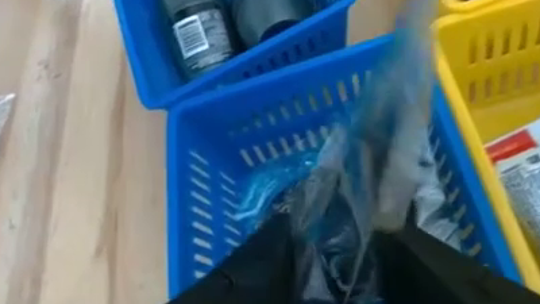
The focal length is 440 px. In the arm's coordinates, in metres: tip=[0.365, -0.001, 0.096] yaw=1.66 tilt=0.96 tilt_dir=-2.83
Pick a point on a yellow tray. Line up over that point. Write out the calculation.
Yellow tray: pixel (537, 49)
Spot straight below the gripper: (333, 228)
Offset right in the picture ≈ 0.081 m
Offset up in the picture ≈ 0.098 m
Picture right, in the arm's axes = (cos(yaw), sin(yaw)) = (cos(1.66), sin(1.66)) = (-0.089, 0.996)
Picture up, in the arm's axes = (-sin(yaw), cos(yaw)) = (-0.996, -0.089)
Move = offset right × picture right + offset up × picture up = 0.081 × (-0.089, 0.996) + 0.098 × (-0.996, -0.089) = (-0.105, 0.072) m
New position = tip + move = (0.365, -0.001) + (-0.105, 0.072) = (0.260, 0.071) m
Length of the move = √((-0.105)² + 0.072²) = 0.127 m
Already lined up (within 0.02 m)? 0.127 ≥ 0.02, so no
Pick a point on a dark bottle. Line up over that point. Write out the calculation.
Dark bottle: pixel (193, 2)
Spot straight below the gripper: (333, 228)
Offset right in the picture ≈ -0.085 m
Offset up in the picture ≈ 0.168 m
Picture right, in the arm's axes = (cos(yaw), sin(yaw)) = (cos(1.66), sin(1.66)) = (-0.089, 0.996)
Picture up, in the arm's axes = (-sin(yaw), cos(yaw)) = (-0.996, -0.089)
Move = offset right × picture right + offset up × picture up = -0.085 × (-0.089, 0.996) + 0.168 × (-0.996, -0.089) = (-0.160, -0.100) m
New position = tip + move = (0.365, -0.001) + (-0.160, -0.100) = (0.205, -0.101) m
Length of the move = √((-0.160)² + (-0.100)²) = 0.189 m
Already lined up (within 0.02 m)? 0.189 ≥ 0.02, so no
